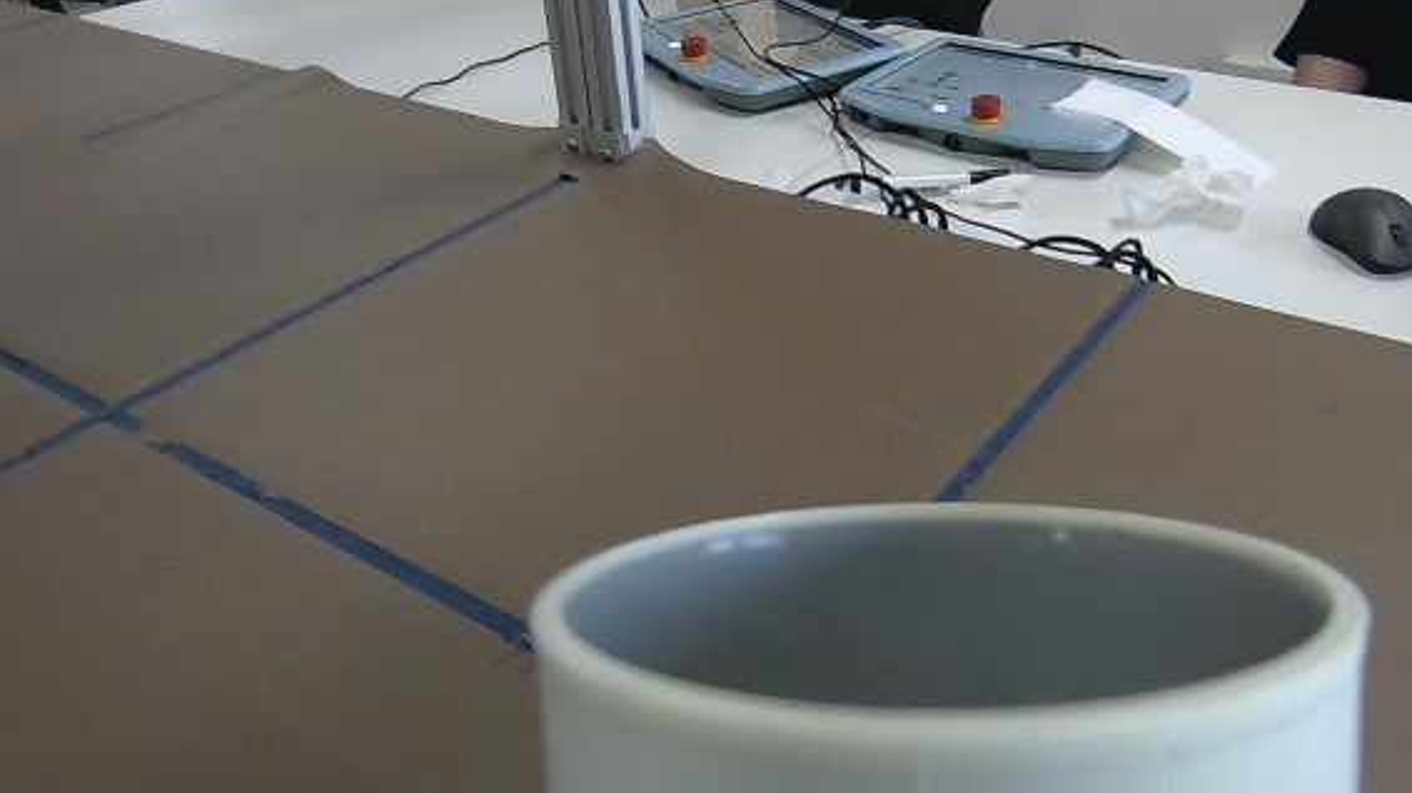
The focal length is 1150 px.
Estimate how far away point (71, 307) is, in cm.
68.7
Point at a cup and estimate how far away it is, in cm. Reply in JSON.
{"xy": [889, 756], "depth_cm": 9.8}
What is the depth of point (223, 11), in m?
1.598
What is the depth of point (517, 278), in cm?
70.2
